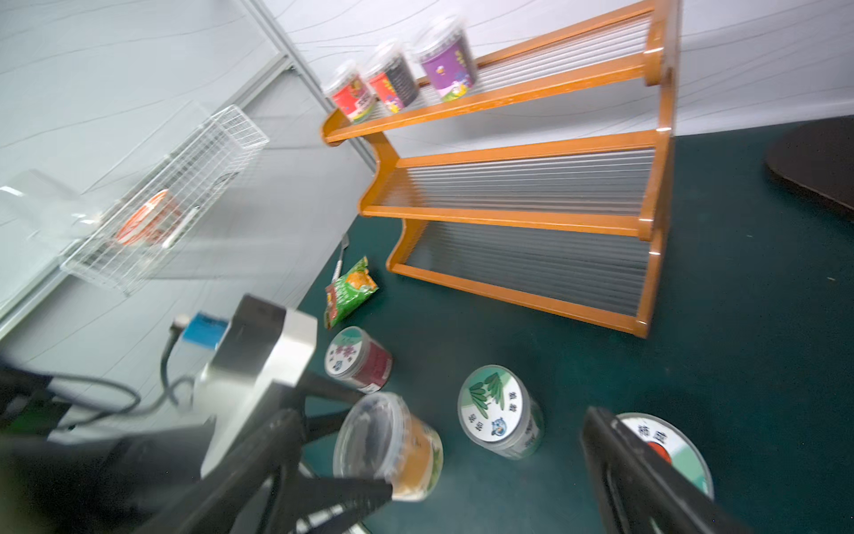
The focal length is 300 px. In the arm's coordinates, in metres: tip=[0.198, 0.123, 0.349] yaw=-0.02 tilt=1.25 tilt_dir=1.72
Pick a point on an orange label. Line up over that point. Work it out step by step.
Orange label: at (416, 456)
Spot straight below the gripper: (583, 519)
Error right in the image ≈ -0.084 m
Error up in the image ≈ 0.023 m
Image right, in the arm's axes = (cos(yaw), sin(yaw)) = (cos(-0.02), sin(-0.02)) = (1.000, -0.020)
Image up, in the arm's axes = (-sin(yaw), cos(yaw)) = (0.020, 1.000)
Move = error right · image right + error up · image up = -0.084 · (1.000, -0.020) + 0.023 · (0.020, 1.000) = (-0.084, 0.025) m
New position = tip + move = (0.198, 0.123) + (-0.084, 0.025) = (0.114, 0.148) m
Length of the move = √((-0.084)² + 0.025²) = 0.088 m
Lined up to begin with (within 0.02 m)? 0.088 ≥ 0.02, so no
